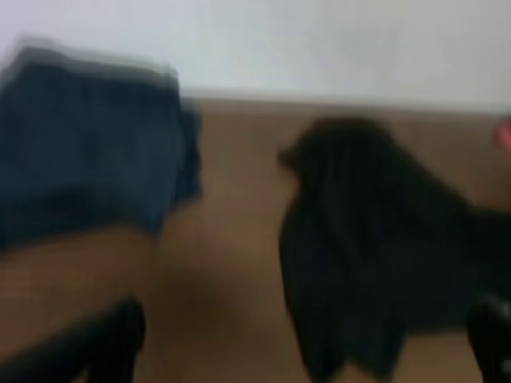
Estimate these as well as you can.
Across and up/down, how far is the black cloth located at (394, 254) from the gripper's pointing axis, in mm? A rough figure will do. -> 118 mm to the right; 214 mm down
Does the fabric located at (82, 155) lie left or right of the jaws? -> Left
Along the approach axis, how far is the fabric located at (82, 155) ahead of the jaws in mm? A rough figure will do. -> 264 mm
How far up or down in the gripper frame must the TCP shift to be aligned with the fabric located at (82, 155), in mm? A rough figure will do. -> 51 mm down
